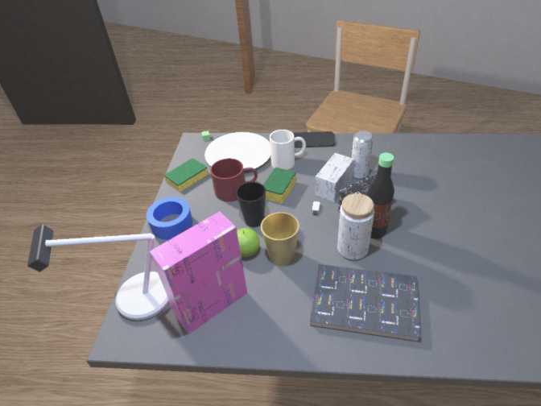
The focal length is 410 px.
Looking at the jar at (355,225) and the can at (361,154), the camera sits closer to the jar.
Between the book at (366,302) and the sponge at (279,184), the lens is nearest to the book.
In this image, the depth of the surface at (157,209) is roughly 1083 mm.
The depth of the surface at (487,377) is 755 mm.
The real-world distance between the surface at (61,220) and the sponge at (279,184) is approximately 1757 mm.
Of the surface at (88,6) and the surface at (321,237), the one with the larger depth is the surface at (88,6).
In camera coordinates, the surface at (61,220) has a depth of 2385 mm.
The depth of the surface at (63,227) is 2341 mm.
